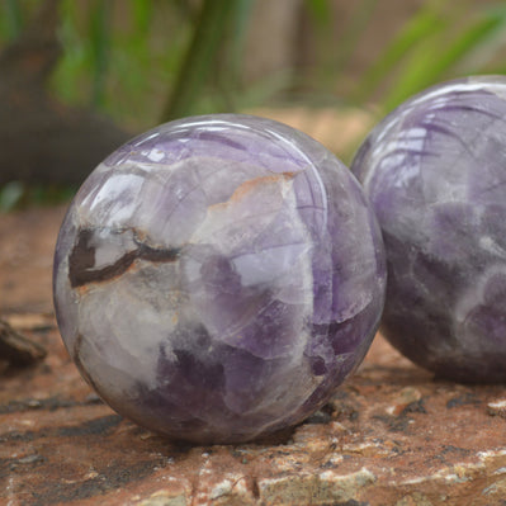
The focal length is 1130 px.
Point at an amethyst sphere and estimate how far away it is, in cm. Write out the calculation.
Pixel: (218, 277)
Opposite edges: (76, 363), (360, 193)
Size in pixels = √((360 − 76)² + (363 − 193)²) = 331 px
Physical size ≈ 6.5 cm
Depth = focal length × physical size / size in pixels = 1130 × 6.5 / 331 = 22.2 cm
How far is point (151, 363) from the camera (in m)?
0.22
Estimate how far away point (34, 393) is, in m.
0.28
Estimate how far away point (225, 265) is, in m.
0.22
